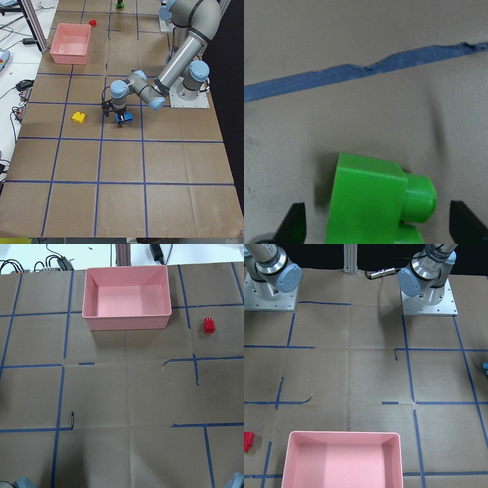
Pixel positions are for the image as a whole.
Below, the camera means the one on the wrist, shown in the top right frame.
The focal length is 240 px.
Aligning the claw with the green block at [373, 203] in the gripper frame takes 0.004 metres to the left and 0.020 metres up.
